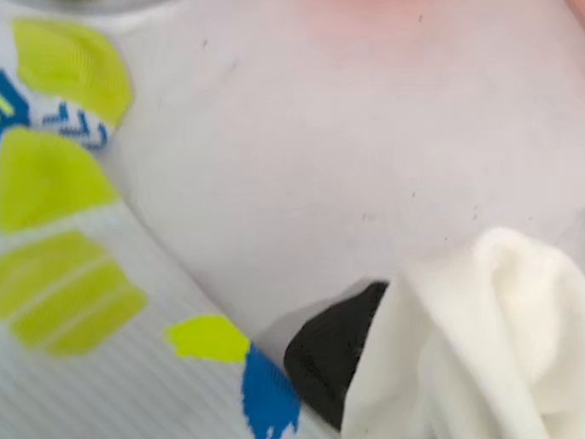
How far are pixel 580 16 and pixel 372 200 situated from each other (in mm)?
186

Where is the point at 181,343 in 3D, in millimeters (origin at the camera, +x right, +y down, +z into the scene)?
(-42, 50, 282)

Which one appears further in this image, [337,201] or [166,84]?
[166,84]

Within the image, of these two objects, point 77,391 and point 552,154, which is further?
point 552,154

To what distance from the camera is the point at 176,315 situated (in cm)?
28.7

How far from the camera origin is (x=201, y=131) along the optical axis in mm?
325

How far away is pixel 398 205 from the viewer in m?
0.298

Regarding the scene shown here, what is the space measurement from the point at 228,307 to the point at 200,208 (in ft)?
0.159

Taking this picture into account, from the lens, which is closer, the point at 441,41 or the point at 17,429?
the point at 17,429

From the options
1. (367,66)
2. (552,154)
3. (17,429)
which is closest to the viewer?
(17,429)

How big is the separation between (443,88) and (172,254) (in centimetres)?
16.1

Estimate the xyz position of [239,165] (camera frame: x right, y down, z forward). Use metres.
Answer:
(-0.022, -0.026, 0.315)

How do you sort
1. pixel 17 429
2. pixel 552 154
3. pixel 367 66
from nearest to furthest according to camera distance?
pixel 17 429, pixel 552 154, pixel 367 66

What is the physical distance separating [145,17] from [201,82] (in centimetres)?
4.9

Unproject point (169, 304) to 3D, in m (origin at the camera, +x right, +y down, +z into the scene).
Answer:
(-0.048, 0.035, 0.290)

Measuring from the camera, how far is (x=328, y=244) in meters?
0.294

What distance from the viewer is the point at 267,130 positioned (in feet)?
1.055

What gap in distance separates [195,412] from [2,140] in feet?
0.449

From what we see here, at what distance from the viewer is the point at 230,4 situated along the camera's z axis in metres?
0.356

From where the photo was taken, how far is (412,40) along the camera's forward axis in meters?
0.338

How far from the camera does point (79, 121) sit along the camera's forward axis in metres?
0.326

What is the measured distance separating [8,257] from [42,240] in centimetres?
1.3

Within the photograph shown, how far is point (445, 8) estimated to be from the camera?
345 mm
